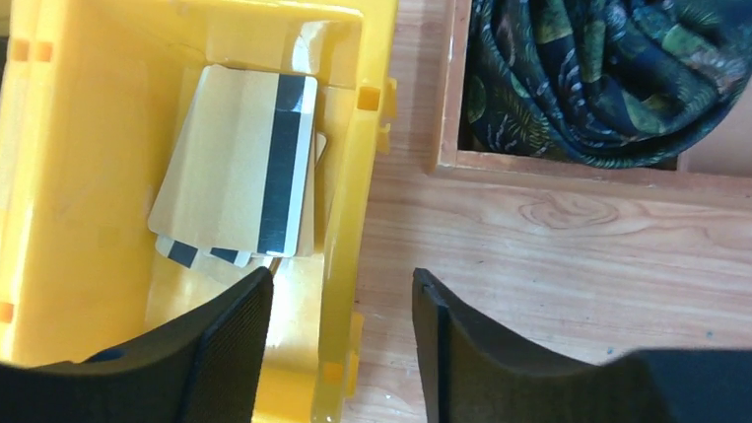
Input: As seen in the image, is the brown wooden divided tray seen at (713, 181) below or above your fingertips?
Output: Above
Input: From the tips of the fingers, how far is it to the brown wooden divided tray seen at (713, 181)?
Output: Roughly 14.1cm
